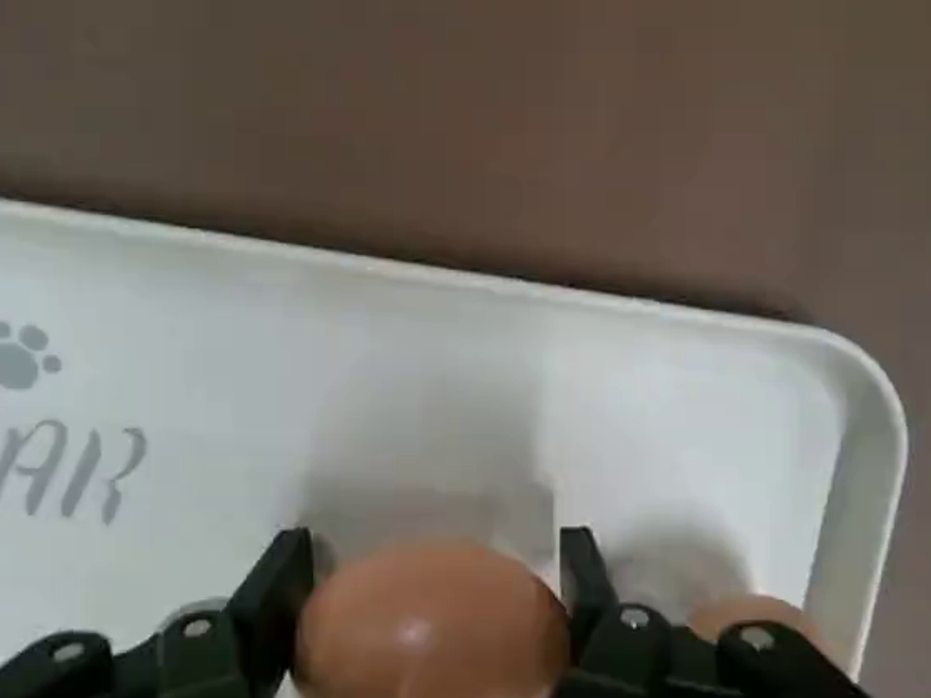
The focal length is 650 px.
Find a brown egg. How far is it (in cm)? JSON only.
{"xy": [428, 638], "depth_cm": 11.9}
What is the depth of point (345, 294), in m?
0.151
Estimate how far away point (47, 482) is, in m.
0.147
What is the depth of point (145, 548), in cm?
15.2
